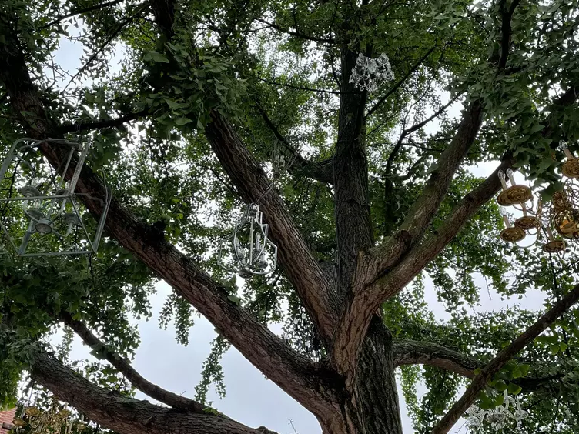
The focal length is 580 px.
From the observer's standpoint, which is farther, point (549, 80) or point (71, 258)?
point (71, 258)

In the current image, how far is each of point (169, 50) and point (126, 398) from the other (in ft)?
9.46

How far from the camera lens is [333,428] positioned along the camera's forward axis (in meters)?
3.98

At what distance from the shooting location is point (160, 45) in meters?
3.67

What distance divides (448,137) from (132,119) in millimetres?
3891

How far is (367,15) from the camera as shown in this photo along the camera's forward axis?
524 centimetres

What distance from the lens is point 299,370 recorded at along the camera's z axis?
4118mm

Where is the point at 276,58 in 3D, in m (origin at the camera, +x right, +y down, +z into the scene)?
(-0.17, -2.12, 7.75)

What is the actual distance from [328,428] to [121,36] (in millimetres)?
4204

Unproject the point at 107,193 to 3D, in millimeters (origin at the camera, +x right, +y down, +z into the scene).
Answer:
(-1082, -139, 3389)

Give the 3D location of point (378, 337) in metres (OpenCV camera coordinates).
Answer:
(0.73, 0.99, 4.74)

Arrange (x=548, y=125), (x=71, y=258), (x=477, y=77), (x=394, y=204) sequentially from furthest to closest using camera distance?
(x=394, y=204), (x=71, y=258), (x=477, y=77), (x=548, y=125)

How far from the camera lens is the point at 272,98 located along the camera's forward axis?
6.57m

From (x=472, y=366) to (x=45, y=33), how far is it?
14.5ft

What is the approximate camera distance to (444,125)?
6610 millimetres

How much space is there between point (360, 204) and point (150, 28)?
105 inches

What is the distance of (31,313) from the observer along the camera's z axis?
4.22 metres

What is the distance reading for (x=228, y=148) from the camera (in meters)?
4.42

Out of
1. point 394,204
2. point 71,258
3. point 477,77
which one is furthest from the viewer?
point 394,204

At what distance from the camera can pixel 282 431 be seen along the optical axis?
15.8 feet

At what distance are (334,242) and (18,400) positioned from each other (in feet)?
12.7

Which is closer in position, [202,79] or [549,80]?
[549,80]

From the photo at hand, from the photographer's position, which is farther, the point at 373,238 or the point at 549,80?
the point at 373,238
